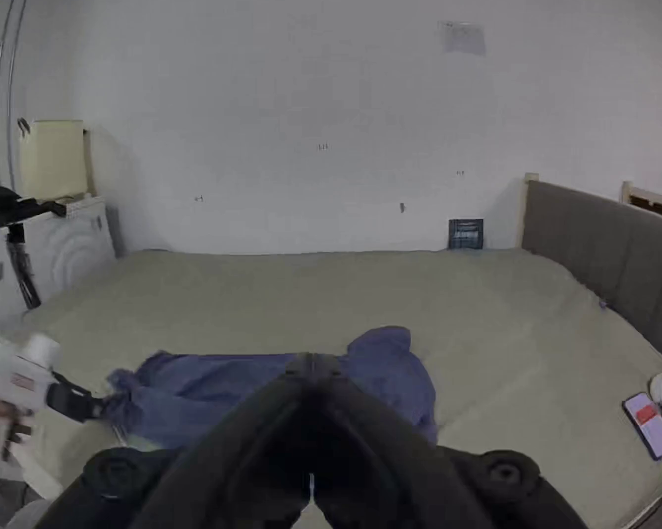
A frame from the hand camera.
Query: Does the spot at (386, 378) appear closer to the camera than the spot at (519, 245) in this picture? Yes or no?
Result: Yes.
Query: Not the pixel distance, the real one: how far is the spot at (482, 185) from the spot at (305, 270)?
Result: 87.1 cm.
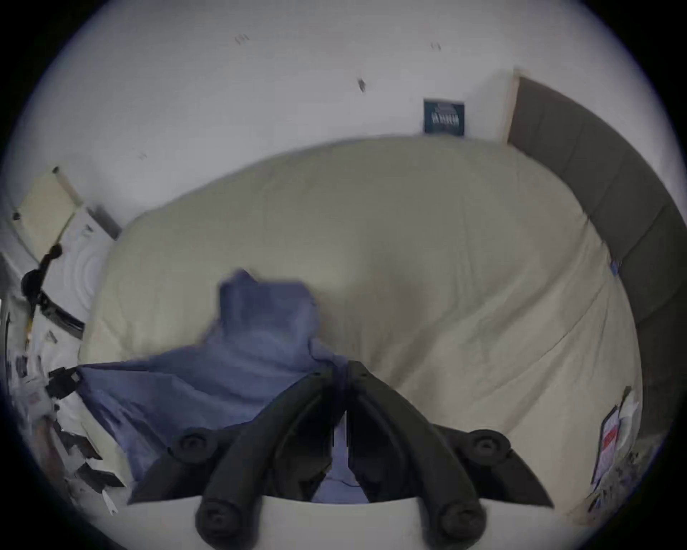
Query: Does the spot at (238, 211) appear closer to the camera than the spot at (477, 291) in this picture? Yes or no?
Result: No.
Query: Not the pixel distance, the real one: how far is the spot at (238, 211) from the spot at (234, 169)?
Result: 37.7 cm.
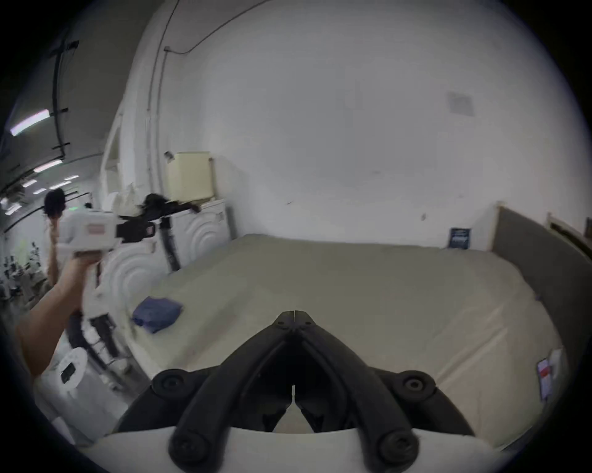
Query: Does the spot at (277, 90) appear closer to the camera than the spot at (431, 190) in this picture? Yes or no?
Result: No.
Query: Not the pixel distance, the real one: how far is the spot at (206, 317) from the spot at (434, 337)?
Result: 77.9 cm.
